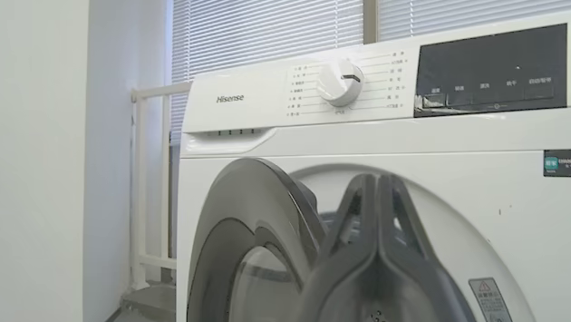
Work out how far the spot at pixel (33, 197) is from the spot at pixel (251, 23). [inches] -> 37.8 inches
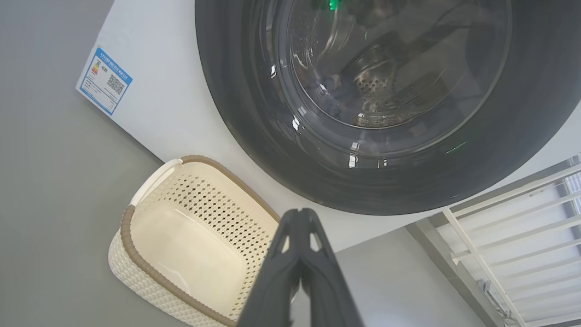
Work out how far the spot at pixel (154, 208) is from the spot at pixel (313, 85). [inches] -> 14.5 inches
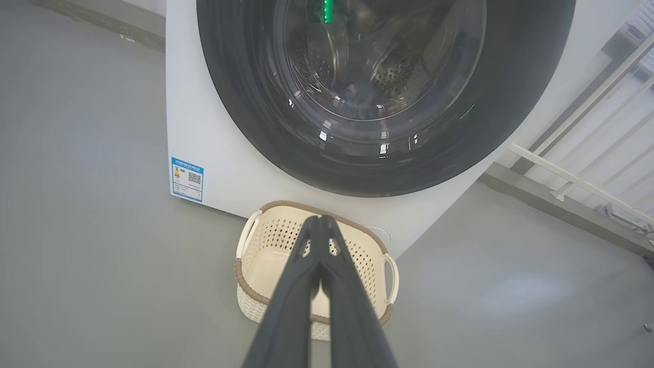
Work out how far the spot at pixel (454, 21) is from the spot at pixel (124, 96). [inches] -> 35.0 inches
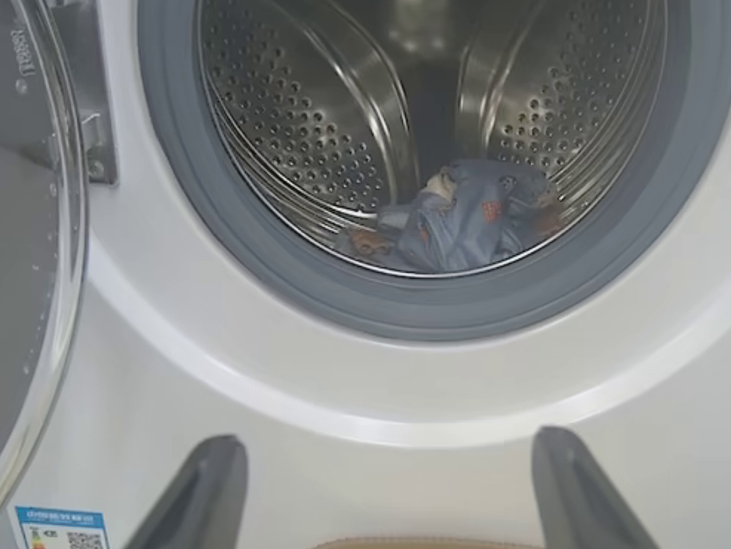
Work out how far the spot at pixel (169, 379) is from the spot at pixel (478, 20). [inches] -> 17.6 inches
